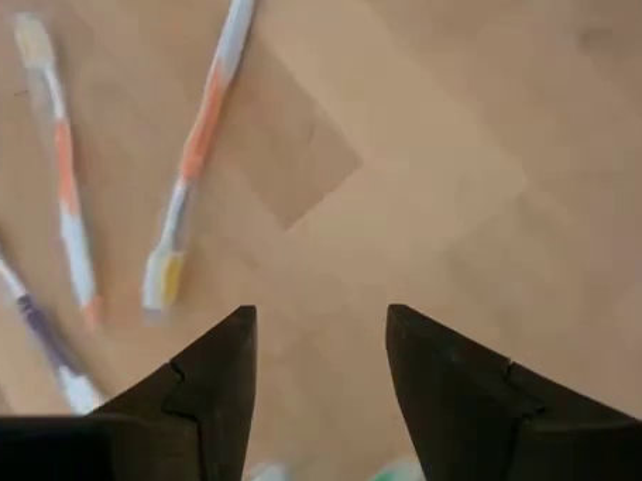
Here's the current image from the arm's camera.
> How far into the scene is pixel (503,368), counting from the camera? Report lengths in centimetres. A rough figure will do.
7
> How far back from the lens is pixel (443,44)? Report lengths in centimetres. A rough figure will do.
20
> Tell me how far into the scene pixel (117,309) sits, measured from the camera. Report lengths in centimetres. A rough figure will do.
23
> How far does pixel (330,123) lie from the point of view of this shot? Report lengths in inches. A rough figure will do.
8
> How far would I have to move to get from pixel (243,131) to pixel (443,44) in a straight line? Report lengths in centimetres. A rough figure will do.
10
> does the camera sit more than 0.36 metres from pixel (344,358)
no
